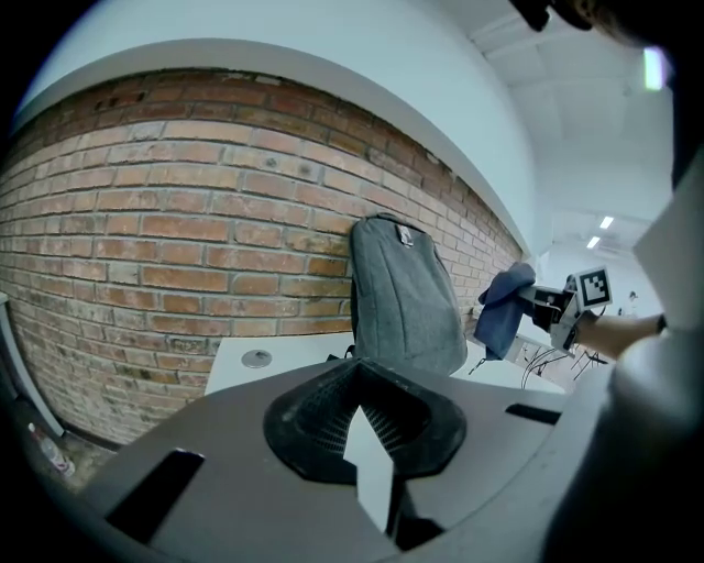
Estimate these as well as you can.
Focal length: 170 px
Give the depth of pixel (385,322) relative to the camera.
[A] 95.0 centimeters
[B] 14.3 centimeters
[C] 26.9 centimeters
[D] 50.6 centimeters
[C]
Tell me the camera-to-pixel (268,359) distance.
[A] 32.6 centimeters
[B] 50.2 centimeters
[A]
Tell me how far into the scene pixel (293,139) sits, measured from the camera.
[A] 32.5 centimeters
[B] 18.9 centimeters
[A]
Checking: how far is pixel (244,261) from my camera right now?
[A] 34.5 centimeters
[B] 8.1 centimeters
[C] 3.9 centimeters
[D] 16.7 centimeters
[A]
